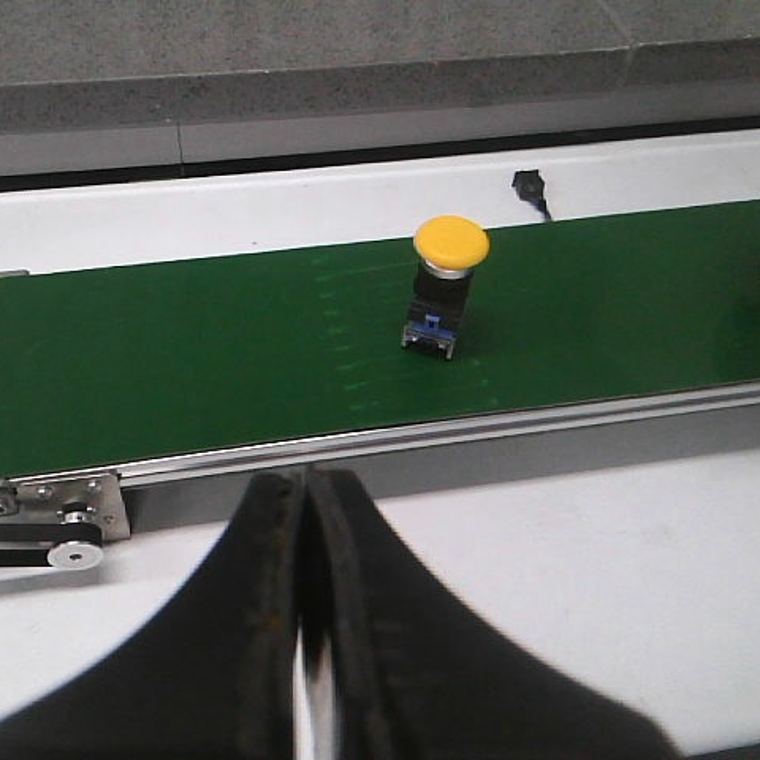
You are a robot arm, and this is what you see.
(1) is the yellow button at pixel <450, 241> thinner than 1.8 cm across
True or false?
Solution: false
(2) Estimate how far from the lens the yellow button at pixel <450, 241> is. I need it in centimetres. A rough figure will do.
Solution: 38
